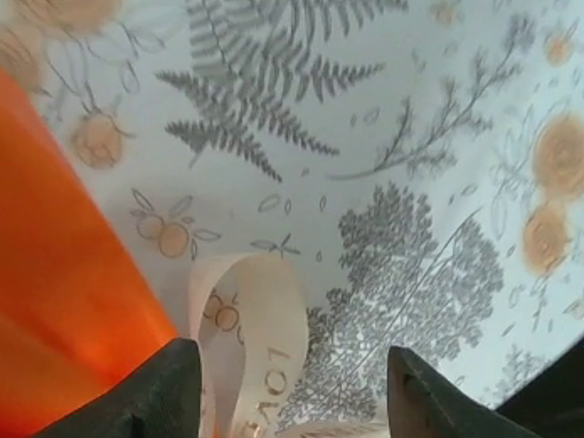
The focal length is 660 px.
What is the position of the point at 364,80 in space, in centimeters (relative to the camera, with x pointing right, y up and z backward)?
(3.0, 5.8, -28.2)

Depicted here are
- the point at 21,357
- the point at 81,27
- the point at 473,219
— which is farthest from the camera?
the point at 473,219

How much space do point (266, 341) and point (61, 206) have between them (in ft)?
0.298

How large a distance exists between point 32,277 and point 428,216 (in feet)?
0.599

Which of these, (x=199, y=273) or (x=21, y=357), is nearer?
(x=21, y=357)

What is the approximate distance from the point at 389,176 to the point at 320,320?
0.226 ft

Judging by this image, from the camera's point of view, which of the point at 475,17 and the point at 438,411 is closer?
the point at 438,411

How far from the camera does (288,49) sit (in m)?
0.268

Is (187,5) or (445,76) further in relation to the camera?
(445,76)

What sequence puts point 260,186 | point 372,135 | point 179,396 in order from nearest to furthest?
point 179,396
point 260,186
point 372,135

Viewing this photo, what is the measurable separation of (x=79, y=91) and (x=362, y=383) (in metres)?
0.162

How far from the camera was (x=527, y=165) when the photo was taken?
31.7 centimetres

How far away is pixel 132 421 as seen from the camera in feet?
0.308

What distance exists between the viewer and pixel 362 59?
11.07 inches

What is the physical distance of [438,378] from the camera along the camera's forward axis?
0.117m

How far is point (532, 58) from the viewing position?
318mm

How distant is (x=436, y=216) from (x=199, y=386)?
0.178 meters

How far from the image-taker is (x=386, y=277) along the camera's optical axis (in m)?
0.284

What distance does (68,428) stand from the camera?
0.092 m

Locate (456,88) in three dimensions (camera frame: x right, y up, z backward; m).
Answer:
(0.074, 0.058, -0.301)

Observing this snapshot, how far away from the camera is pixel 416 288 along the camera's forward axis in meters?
0.291

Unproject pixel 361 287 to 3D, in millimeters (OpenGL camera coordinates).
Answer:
(29, -29, -279)

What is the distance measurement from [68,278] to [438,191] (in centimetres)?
17.9
